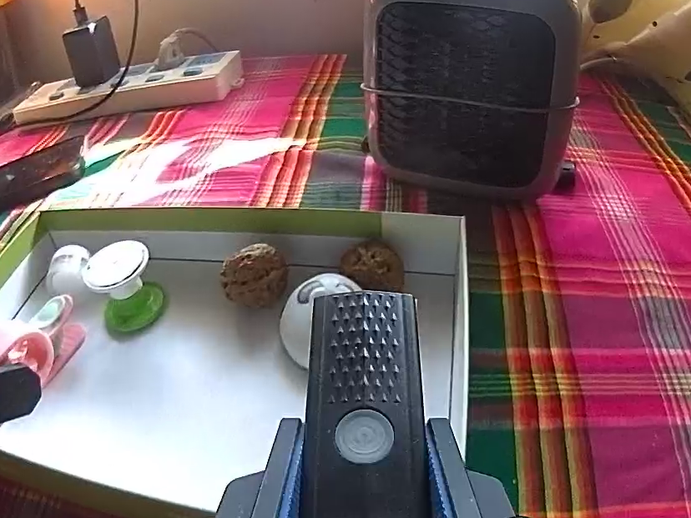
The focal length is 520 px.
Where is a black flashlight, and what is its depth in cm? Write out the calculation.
Pixel: (360, 414)
Edges: (305, 423), (424, 423)
Span in the image = 424 - 305 = 119 px
True span: about 2.6 cm
Distance = focal length * true span / span in the image = 520 * 2.6 / 119 = 11.4 cm
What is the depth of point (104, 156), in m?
0.368
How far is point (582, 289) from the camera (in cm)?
23.9
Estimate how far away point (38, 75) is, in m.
0.575
